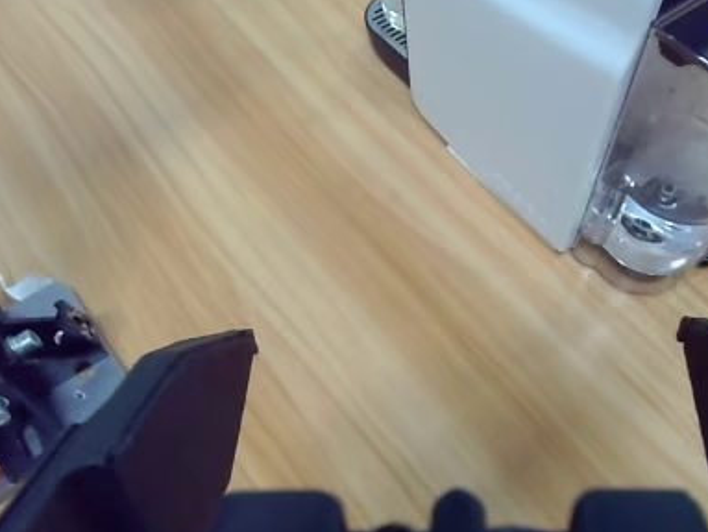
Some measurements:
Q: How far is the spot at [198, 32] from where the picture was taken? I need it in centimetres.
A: Depth: 52.9 centimetres.
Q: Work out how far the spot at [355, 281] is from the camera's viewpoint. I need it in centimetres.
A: It's about 37.6 centimetres away.
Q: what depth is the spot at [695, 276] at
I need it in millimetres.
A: Roughly 341 millimetres from the viewpoint.
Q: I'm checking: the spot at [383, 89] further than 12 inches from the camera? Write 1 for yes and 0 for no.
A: 1
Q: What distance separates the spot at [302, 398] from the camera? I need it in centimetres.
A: Estimated at 33.6 centimetres.
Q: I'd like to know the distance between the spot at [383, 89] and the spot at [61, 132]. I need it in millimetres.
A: That's roughly 247 millimetres.
